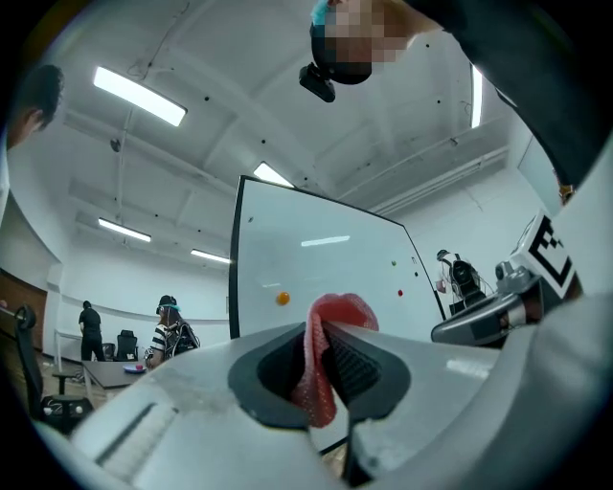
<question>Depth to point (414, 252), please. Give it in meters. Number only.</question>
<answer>0.941</answer>
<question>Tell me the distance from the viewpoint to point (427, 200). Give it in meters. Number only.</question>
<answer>2.244</answer>
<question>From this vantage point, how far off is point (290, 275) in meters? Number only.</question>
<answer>0.397</answer>
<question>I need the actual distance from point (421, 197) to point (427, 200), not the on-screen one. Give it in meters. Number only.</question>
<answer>0.127</answer>
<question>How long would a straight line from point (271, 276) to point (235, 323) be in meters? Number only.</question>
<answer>0.146</answer>
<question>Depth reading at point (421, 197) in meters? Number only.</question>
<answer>2.318</answer>
